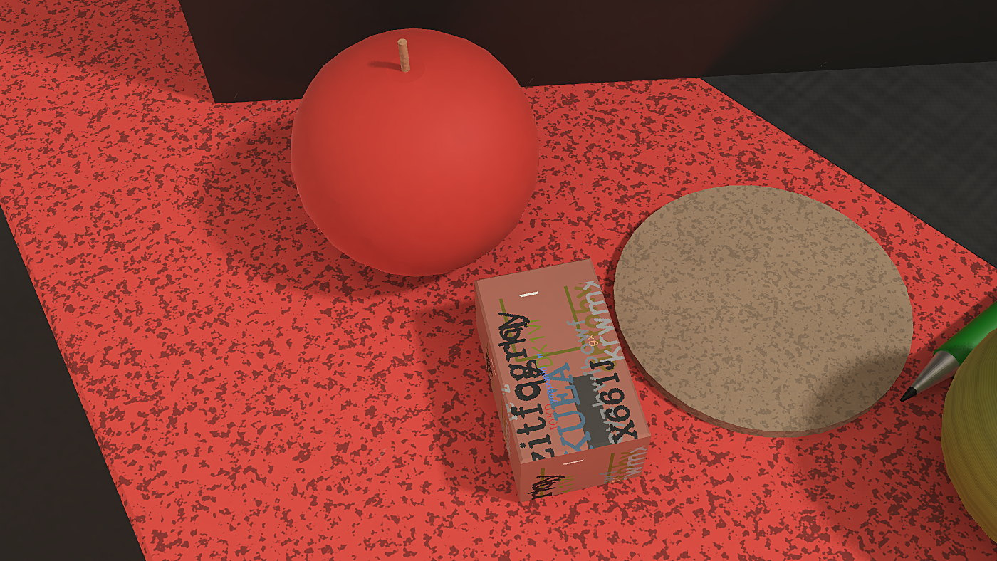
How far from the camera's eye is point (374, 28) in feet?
1.143

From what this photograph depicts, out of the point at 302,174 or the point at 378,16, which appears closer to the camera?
the point at 302,174

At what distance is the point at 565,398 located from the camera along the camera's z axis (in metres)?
0.269

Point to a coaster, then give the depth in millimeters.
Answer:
(762, 311), 312 millimeters

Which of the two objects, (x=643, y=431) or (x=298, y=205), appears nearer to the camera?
(x=643, y=431)

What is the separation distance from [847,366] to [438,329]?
0.127 m

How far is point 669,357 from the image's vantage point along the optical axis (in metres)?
0.303

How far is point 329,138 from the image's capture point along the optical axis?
0.279 meters

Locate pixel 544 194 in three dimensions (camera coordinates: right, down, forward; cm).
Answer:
(1.6, -3.0, 34.6)

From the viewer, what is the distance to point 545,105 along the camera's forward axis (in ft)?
1.216

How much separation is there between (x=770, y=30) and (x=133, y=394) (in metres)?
0.253

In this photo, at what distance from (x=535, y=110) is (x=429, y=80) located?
0.097 metres

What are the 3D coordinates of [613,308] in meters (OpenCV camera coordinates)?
(0.037, 0.009, 0.319)

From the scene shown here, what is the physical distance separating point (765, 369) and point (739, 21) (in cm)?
13.3

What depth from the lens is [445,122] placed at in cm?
27.5

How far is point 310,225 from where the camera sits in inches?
13.39

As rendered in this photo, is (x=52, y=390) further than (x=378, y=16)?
Yes

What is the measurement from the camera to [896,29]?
14.30 inches
